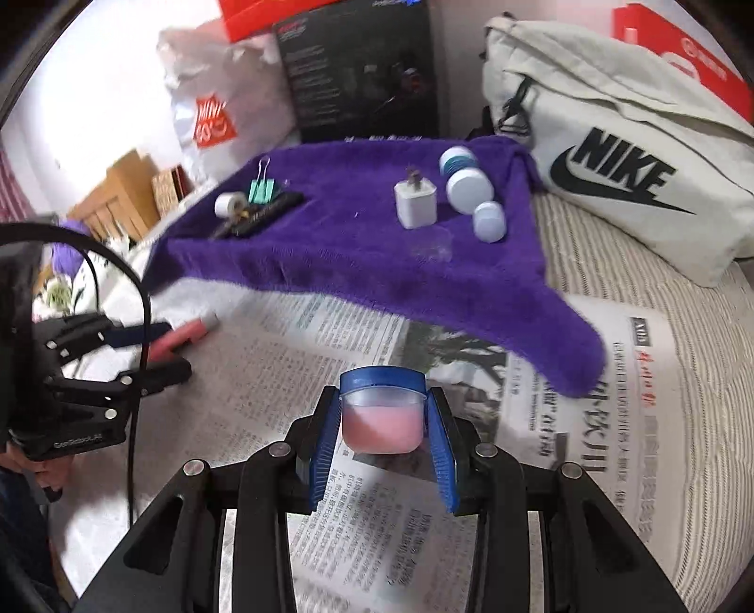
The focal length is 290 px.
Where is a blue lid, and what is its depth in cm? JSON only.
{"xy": [370, 375], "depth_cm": 11.4}
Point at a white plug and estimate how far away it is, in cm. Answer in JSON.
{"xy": [414, 194], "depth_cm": 19.5}
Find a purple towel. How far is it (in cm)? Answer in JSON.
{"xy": [448, 288], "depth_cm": 13.7}
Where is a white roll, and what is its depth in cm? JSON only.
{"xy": [229, 205], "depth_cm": 25.5}
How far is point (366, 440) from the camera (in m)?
0.109
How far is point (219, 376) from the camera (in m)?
0.156
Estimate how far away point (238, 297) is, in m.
0.199
